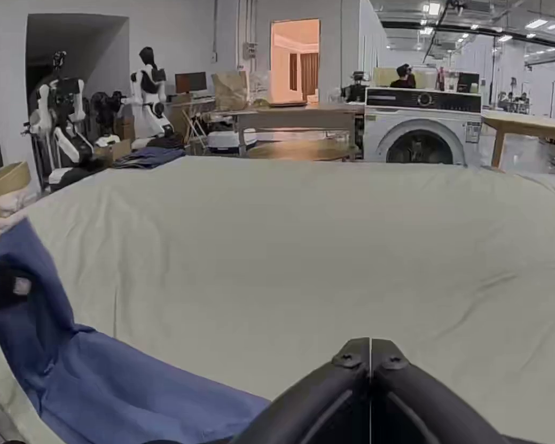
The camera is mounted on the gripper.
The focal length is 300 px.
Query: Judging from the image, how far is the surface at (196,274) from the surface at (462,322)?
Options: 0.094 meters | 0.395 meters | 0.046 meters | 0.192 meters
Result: 0.395 meters
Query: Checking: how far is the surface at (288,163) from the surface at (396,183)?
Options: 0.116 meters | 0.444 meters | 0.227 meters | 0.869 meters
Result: 0.444 meters
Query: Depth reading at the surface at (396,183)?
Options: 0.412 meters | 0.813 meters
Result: 0.813 meters
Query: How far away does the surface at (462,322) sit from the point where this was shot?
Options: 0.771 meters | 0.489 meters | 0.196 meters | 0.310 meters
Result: 0.310 meters
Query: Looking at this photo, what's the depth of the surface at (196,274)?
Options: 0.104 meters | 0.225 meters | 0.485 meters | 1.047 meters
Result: 0.485 meters
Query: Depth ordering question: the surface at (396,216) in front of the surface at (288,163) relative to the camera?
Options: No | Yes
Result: Yes
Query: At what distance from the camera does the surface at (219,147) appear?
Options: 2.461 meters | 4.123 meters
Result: 4.123 meters
